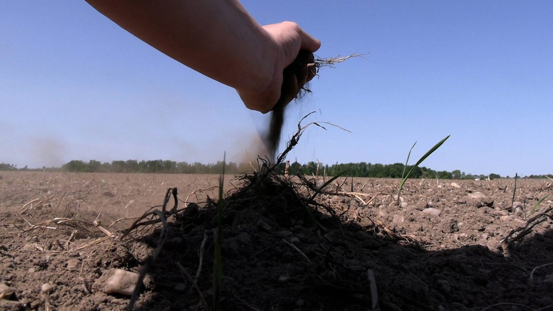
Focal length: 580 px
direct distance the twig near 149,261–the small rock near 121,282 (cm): 8.6
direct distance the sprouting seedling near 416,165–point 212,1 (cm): 41.1
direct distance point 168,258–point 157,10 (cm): 28.7
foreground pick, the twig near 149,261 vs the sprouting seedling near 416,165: twig
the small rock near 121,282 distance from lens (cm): 57.3
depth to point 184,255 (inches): 24.1
